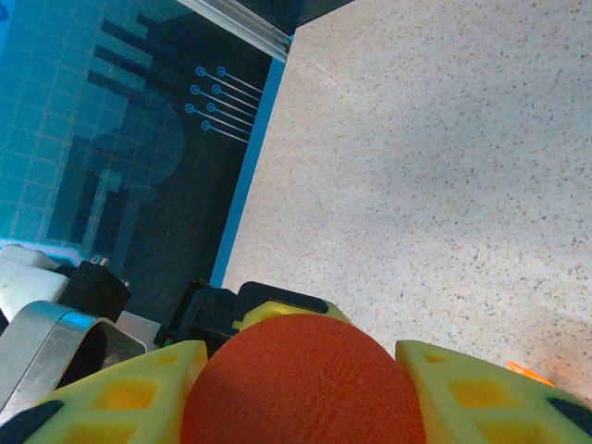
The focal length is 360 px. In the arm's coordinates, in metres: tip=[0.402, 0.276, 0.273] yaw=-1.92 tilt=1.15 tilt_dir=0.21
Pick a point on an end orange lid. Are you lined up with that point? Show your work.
End orange lid: at (299, 378)
Where the gripper would land if it went straight down: (302, 360)
Gap right in the image ~ 0.013 m
Gap up in the image ~ -0.005 m
Image right, in the arm's axes = (cos(yaw), sin(yaw)) = (cos(-1.92), sin(-1.92)) = (-0.342, -0.940)
Image up, in the arm's axes = (-sin(yaw), cos(yaw)) = (0.940, -0.342)
Move = gap right * image right + gap up * image up = 0.013 * (-0.342, -0.940) + (-0.005) * (0.940, -0.342) = (-0.009, -0.011) m
Target = tip + move = (0.402, 0.276) + (-0.009, -0.011) = (0.393, 0.265) m
Distance to move = sqrt((-0.009)**2 + (-0.011)**2) = 0.014 m
Lined up (within 0.02 m)? 0.014 < 0.02, so yes
